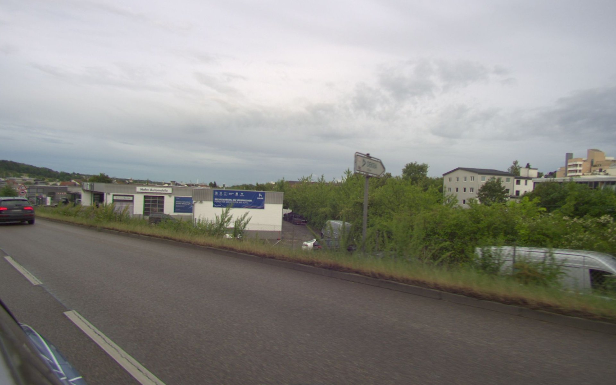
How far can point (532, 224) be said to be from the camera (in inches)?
601

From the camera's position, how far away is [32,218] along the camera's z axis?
1793cm

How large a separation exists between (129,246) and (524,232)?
16256mm

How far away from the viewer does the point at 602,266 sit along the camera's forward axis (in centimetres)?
918

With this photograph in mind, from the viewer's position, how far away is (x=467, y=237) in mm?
18317

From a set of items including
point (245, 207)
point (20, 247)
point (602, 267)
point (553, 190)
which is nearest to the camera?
point (602, 267)

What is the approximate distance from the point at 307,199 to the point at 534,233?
46.6 m

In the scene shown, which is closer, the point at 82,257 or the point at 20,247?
the point at 82,257

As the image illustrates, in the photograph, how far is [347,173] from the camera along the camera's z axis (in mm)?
43066

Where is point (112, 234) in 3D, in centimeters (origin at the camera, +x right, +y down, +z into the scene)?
(-818, 178, 1373)

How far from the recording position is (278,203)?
38.7 m

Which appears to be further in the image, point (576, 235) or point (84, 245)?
point (576, 235)

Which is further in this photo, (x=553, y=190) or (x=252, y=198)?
(x=553, y=190)

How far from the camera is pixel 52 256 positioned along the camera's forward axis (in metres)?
8.46

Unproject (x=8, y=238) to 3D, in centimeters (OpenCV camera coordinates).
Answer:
(-1165, 180, 1264)

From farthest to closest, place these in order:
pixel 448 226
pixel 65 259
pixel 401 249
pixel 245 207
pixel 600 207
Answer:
pixel 600 207, pixel 245 207, pixel 401 249, pixel 448 226, pixel 65 259

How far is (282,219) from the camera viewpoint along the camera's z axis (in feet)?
128

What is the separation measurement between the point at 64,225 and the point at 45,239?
8.21m

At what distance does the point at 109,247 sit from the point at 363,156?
325 inches

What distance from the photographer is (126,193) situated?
50718mm

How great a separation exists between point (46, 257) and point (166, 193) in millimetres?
46235

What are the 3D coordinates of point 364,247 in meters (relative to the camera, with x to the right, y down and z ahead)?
(5.71, 5.05, 29.90)

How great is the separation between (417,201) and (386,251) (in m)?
9.69
